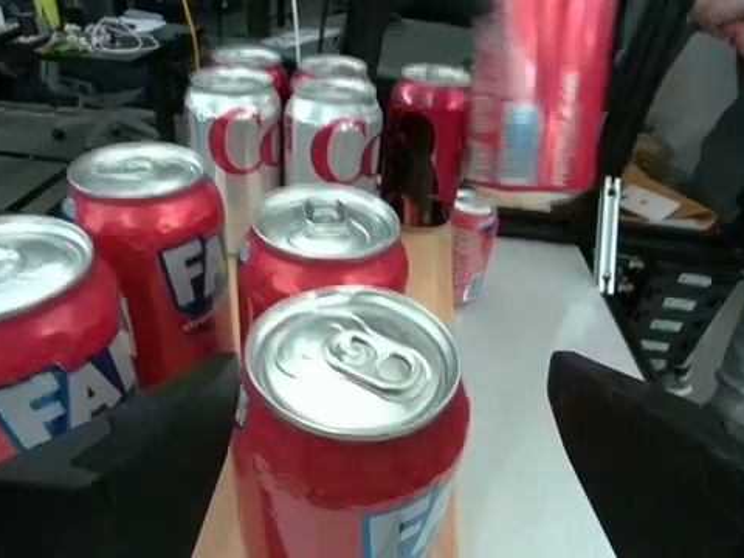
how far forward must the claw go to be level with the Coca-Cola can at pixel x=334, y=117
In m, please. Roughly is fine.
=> About 0.23 m.
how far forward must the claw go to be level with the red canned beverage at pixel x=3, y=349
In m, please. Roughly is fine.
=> About 0.02 m.
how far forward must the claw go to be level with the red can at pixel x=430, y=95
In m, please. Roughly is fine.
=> About 0.29 m.
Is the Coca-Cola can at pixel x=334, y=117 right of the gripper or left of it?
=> Left.
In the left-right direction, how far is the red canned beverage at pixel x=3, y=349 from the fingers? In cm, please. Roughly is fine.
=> Left: 10 cm.
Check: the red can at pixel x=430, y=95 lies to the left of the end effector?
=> No.
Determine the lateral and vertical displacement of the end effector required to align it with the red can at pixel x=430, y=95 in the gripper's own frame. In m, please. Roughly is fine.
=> Right: 0.05 m, then up: 0.06 m.
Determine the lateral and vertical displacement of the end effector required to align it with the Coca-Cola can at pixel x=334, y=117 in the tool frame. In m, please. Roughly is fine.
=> Left: 0.02 m, then up: 0.05 m.
